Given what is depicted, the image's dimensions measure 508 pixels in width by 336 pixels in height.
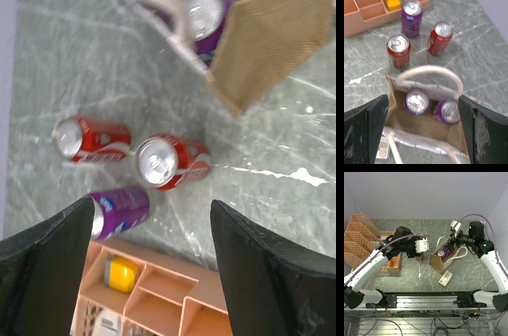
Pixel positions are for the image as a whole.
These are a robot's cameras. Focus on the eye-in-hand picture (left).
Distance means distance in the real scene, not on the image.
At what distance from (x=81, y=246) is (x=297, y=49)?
1.059ft

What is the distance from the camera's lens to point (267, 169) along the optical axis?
1.193 feet

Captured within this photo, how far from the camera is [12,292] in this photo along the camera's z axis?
7.1 cm

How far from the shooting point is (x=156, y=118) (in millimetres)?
429

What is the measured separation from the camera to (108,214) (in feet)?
1.123

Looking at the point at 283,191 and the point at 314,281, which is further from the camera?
the point at 283,191

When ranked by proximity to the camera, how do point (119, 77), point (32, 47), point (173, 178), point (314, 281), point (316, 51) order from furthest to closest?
1. point (32, 47)
2. point (119, 77)
3. point (316, 51)
4. point (173, 178)
5. point (314, 281)

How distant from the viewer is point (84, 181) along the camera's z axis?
1.622ft

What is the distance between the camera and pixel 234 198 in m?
0.383

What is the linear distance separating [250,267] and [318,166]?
0.943 feet

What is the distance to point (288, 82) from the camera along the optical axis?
0.349 meters

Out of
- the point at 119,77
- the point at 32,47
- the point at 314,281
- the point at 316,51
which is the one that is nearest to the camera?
the point at 314,281

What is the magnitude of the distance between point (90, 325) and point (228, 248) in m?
0.410

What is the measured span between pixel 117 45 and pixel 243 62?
0.261 m

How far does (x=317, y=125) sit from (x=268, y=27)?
142mm

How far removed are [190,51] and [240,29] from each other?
45 millimetres

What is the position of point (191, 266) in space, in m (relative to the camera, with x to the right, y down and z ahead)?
(0.035, 0.144, 0.403)

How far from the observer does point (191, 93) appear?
404mm

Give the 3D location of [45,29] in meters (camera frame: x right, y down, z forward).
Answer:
(-0.242, -0.272, 0.524)

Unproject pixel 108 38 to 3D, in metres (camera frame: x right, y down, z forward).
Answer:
(-0.102, -0.220, 0.462)

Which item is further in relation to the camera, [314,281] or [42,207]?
[42,207]

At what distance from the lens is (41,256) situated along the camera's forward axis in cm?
8.6

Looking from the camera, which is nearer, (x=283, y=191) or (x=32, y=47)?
(x=283, y=191)
